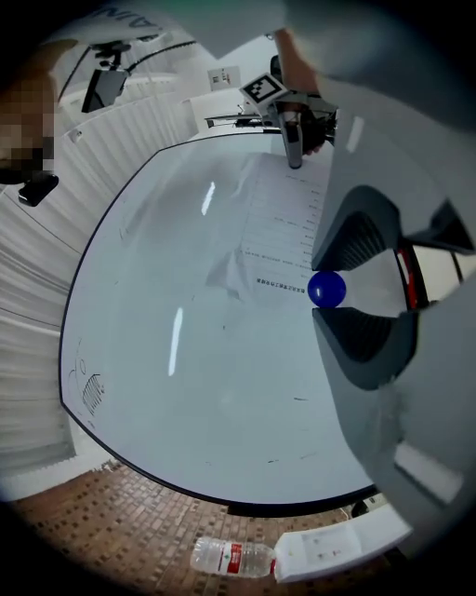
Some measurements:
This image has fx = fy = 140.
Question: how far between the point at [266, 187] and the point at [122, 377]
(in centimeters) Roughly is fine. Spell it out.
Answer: fifty centimetres

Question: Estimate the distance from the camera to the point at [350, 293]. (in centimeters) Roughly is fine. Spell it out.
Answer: twenty centimetres

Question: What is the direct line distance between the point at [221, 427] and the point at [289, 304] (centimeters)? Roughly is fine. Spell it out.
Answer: twenty-one centimetres

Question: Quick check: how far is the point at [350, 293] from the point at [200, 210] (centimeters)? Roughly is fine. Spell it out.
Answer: thirty-four centimetres

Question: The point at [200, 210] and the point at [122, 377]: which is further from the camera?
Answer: the point at [200, 210]

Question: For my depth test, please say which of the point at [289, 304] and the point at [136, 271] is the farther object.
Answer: the point at [136, 271]

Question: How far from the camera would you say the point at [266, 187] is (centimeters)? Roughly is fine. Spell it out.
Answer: twenty-eight centimetres

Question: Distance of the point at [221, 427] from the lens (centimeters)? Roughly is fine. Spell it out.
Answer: sixteen centimetres

